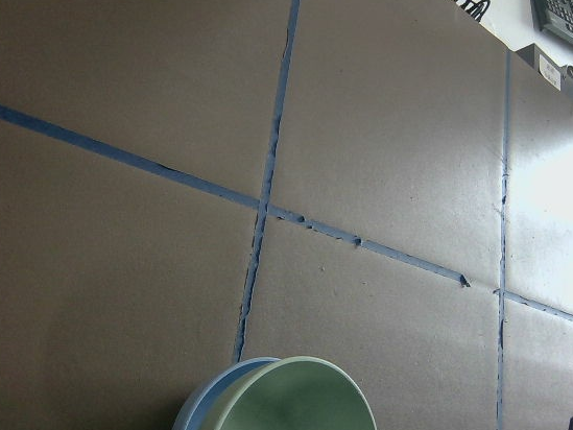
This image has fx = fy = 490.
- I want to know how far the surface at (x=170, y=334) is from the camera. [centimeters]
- 38.6 centimeters
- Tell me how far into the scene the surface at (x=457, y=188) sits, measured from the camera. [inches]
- 25.4 inches
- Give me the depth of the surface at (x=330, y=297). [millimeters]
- 488 millimeters
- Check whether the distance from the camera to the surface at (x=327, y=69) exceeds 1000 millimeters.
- nope
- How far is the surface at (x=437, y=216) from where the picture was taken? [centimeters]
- 61.1 centimeters
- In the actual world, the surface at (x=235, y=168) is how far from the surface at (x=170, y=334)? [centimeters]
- 15.8 centimeters
